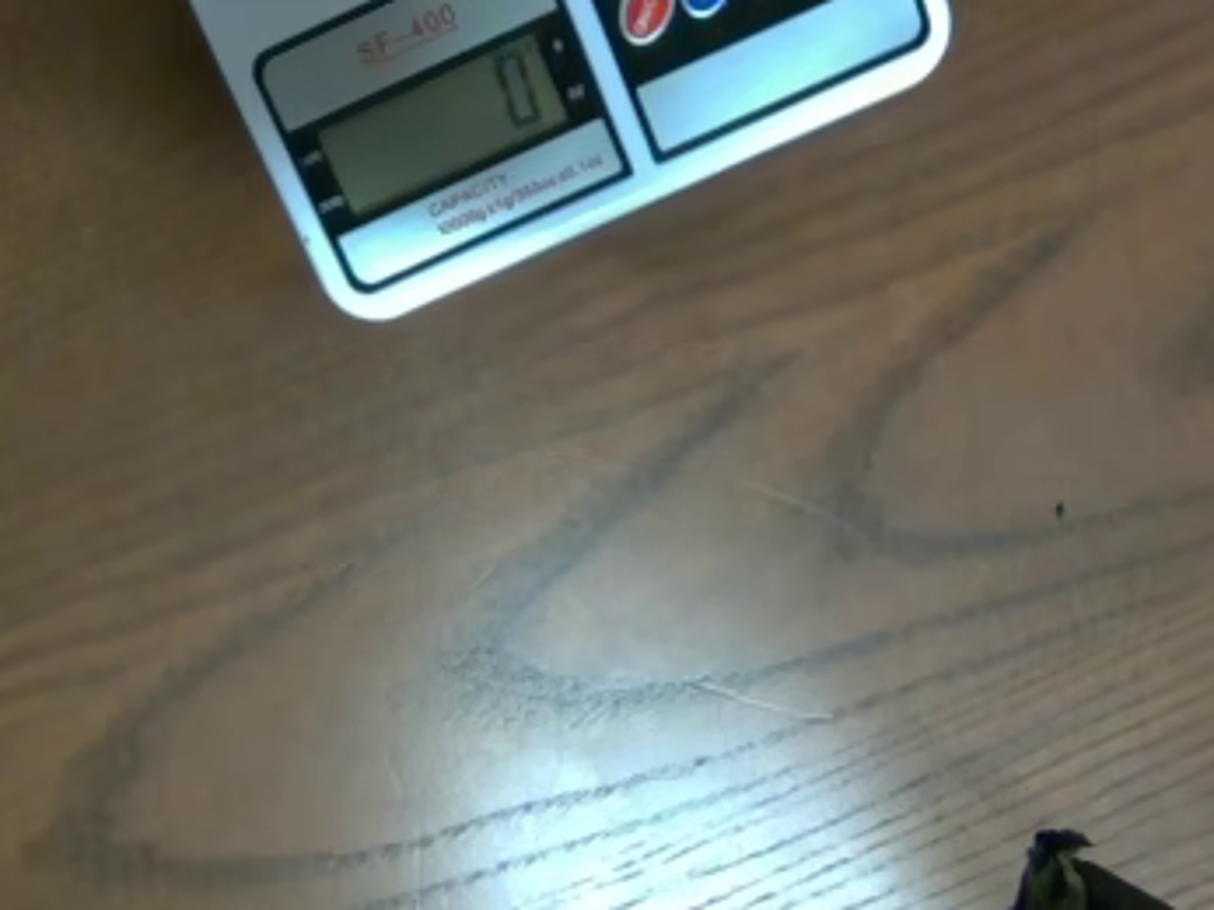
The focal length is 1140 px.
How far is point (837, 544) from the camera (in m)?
0.278
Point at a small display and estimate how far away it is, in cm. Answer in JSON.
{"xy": [484, 106], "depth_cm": 24.6}
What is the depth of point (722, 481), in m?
0.276
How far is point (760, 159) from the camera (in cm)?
26.6
